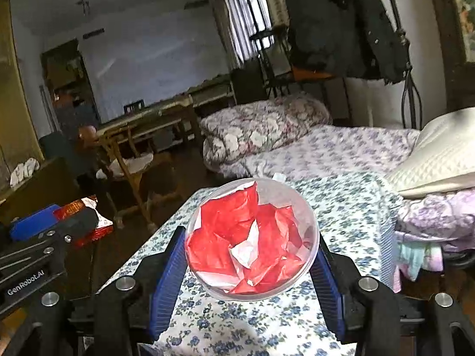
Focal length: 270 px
The Euclidean distance from the white quilted pillow at column 458, row 152 to the wrapper at column 245, row 246 measures 668 millimetres.
The wrapper at column 245, row 246 is approximately 46 millimetres in width.
